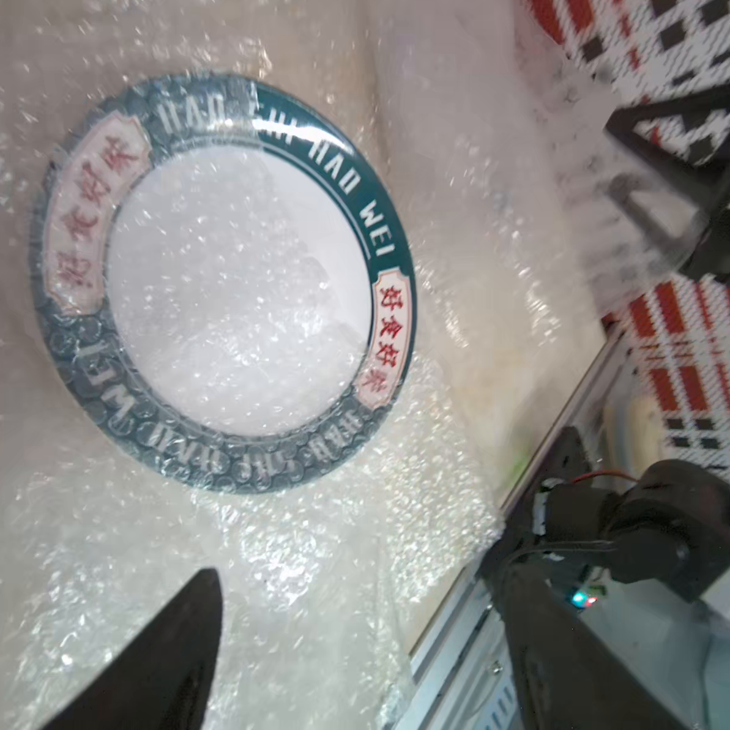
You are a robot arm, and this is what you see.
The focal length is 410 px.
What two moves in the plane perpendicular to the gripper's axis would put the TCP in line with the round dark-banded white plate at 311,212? left by 0.03 m, up by 0.05 m
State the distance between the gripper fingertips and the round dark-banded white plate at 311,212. 0.23 m
